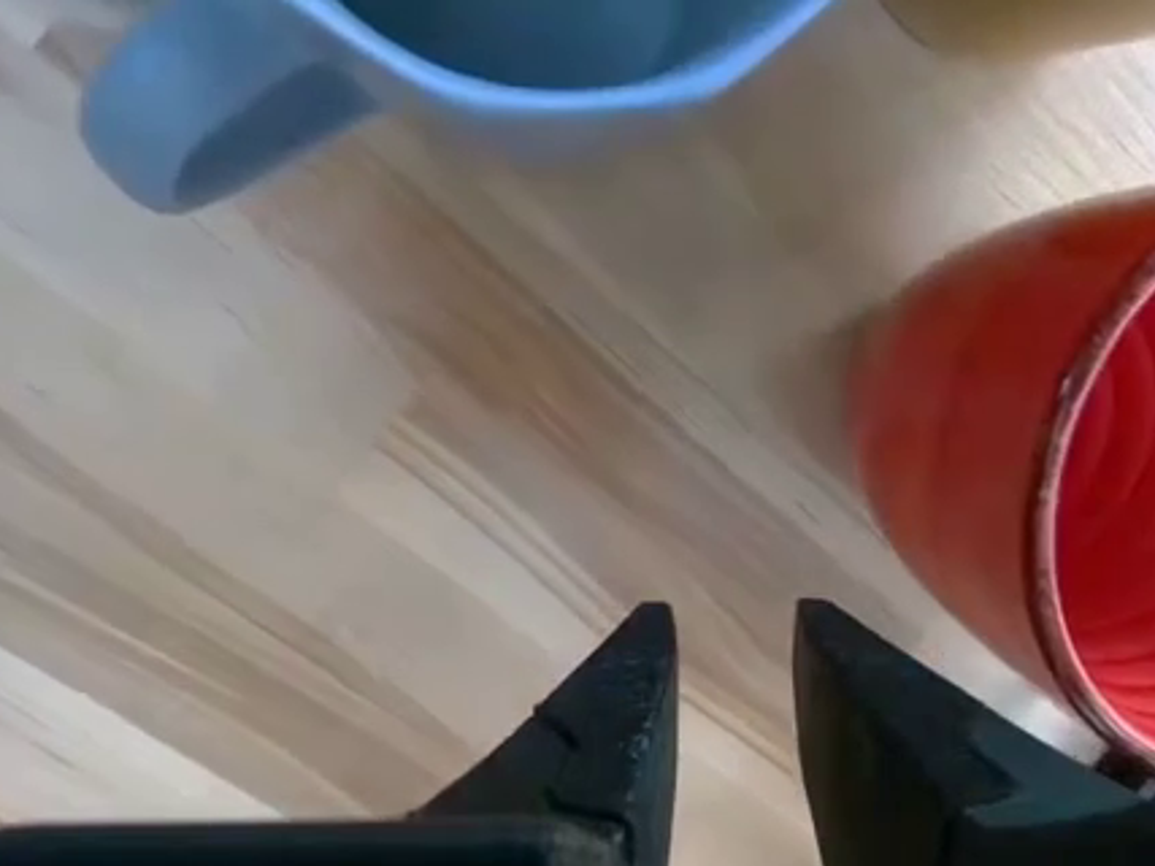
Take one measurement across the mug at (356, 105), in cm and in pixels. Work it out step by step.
Actual span ≈ 7.4 cm
Edges: (85, 105), (696, 105)
Span in pixels = 696 - 85 = 611 px
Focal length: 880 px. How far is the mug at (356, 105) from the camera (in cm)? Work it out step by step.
Distance from the camera = focal length · actual span / span in pixels = 880 · 7.4 / 611 = 10.7 cm
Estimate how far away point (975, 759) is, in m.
0.066
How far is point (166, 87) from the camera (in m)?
0.103
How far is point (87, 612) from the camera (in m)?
0.237
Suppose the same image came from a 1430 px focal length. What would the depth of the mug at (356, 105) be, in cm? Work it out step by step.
Distance from the camera = focal length · actual span / span in pixels = 1430 · 7.4 / 611 = 17.3 cm
